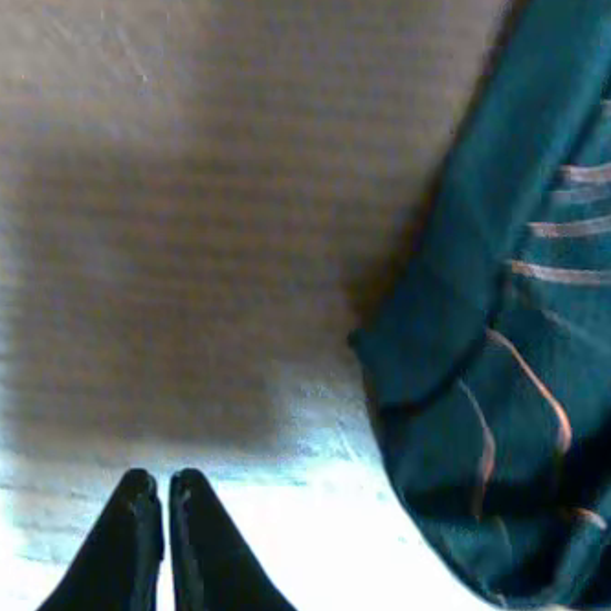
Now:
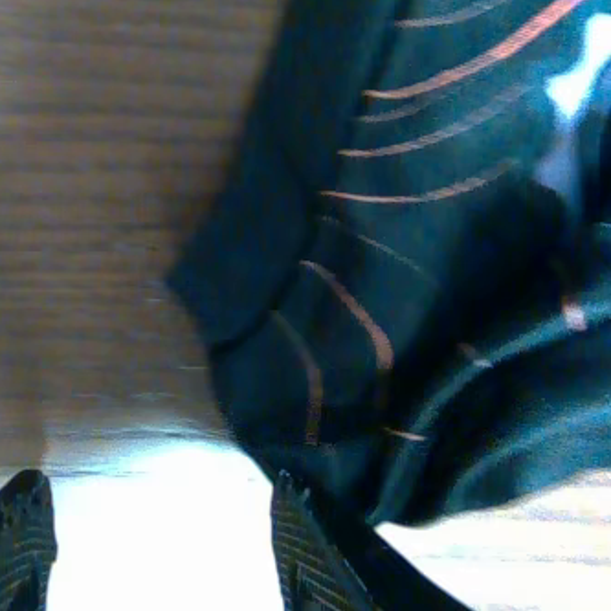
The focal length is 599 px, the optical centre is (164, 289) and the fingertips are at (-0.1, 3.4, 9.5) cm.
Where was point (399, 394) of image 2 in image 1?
[580, 475]
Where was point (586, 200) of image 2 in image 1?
out of view
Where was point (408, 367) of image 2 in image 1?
[588, 448]
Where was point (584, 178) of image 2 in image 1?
out of view
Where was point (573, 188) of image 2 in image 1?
out of view
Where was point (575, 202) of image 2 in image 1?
out of view
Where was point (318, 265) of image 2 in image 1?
[502, 336]
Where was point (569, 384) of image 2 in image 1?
out of view
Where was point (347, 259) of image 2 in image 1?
[532, 334]
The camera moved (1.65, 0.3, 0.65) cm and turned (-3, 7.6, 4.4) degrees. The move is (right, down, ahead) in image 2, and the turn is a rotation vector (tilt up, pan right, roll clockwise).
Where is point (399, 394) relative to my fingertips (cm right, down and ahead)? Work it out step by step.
Same point in image 1: (580, 475)
Lens distortion: small
With the camera's turn undone = (580, 475) rotated by (3, -7.6, -4.4) degrees = (478, 402)
Shift in x = 478 - 399 = 79 px
Pixels from centre = 478 - 164 = 314 px
Depth = (focal length * move right - pixels from centre * move ahead) / shift = (599 * 1.65 - 314 * 0.65) / 79 = (988.35 - 204.1) / 79 = 784.25 / 79 = 9.9 cm
Right of the camera = (x - centre x) * depth / focal length = (399 - 164) * 9.9 / 599 = 3.9 cm
Down from the camera = (y - centre y) * depth / focal length = (394 - 289) * 9.9 / 599 = 1.7 cm
From the fingertips = (right, down, depth) - fingertips = (3.9, 1.7, 9.9) - (-0.1, 3.4, 9.5) = (4.0, -1.7, 0.4) cm
Between the fingers? maybe
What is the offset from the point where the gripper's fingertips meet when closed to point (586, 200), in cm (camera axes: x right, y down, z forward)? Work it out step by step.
Same point in image 1: out of view, so can't triangulate
Depth by eye ≈ 9.6 cm
Right of the camera = (x - centre x) * depth / focal length = (586 - 164) * 9.6 / 599 = 6.8 cm
Down from the camera = (y - centre y) * depth / focal length = (200 - 289) * 9.6 / 599 = -1.4 cm
From the fingertips = (right, down, depth) - fingertips = (6.8, -1.4, 9.6) - (-0.1, 3.4, 9.5) = (6.9, -4.8, 0.1) cm
Between the fingers? no
